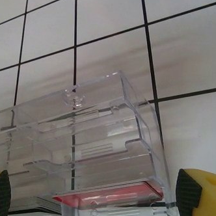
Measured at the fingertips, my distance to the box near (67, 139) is 213 millimetres.
